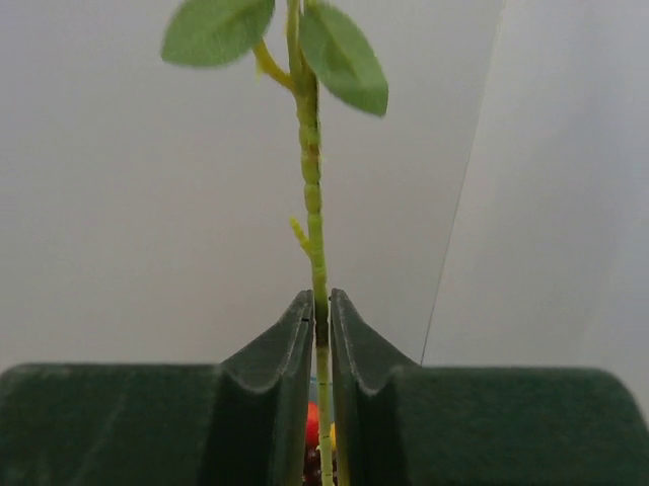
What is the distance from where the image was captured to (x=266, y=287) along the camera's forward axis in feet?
1.805

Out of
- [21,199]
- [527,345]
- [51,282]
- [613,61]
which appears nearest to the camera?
[613,61]

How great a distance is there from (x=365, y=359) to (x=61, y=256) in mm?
477

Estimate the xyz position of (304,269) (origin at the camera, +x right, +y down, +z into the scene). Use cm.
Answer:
(-2.8, 3.1, 55.9)

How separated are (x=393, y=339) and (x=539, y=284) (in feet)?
1.468

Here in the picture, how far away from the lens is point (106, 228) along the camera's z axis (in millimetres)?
453

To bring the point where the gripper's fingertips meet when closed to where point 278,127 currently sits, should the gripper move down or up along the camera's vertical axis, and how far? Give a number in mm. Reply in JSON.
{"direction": "up", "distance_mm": 163}

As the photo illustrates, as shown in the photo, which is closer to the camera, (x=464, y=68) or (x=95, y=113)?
(x=95, y=113)

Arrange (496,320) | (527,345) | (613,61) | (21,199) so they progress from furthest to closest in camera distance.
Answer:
(496,320)
(527,345)
(21,199)
(613,61)

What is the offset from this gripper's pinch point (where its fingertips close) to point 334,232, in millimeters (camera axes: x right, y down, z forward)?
(14, -40, 402)

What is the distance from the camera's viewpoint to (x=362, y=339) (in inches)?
3.76

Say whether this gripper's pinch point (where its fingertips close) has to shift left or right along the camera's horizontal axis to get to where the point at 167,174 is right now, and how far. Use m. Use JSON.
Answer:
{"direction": "left", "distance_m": 0.178}

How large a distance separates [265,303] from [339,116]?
10.60 inches

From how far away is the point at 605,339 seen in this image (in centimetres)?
39.8

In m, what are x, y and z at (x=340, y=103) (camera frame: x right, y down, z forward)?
(0.019, -0.176, 0.486)

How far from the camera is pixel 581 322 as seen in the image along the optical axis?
422mm

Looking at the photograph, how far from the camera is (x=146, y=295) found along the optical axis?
0.498m

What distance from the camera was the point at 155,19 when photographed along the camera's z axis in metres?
0.391

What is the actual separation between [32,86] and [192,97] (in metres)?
0.147

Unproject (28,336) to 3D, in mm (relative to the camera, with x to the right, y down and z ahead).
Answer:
(-353, 106, 469)

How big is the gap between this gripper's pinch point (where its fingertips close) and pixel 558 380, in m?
0.118

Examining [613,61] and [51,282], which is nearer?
[613,61]

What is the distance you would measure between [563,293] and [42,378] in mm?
503

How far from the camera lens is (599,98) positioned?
1.300ft

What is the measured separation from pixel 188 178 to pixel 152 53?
134mm

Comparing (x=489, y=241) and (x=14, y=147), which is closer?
(x=14, y=147)

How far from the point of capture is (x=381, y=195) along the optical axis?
55.3 cm
